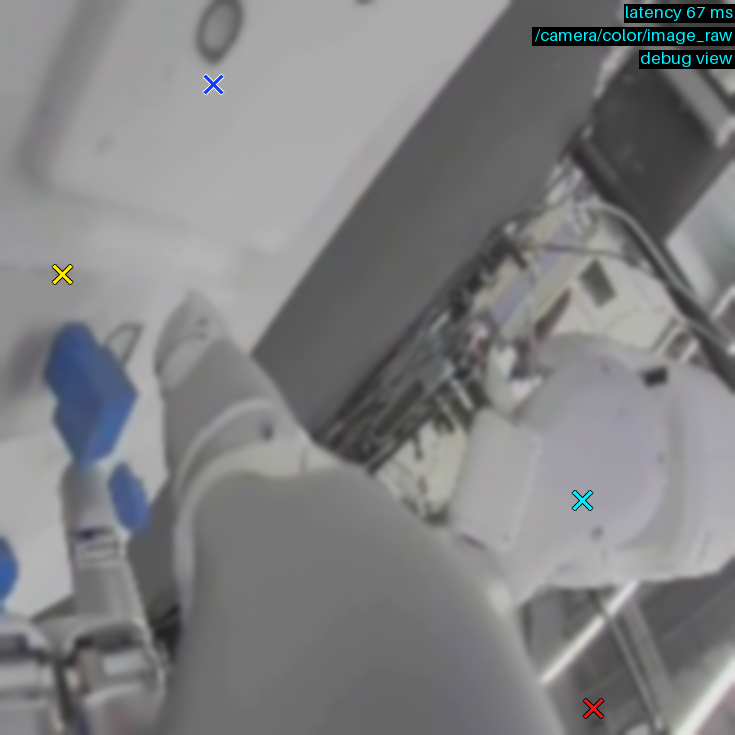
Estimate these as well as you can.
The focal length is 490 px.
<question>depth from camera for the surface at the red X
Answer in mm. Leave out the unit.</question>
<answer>4049</answer>
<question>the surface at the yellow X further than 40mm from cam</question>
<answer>yes</answer>
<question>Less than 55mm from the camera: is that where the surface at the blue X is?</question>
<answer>no</answer>
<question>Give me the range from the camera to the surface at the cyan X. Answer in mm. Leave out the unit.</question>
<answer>219</answer>
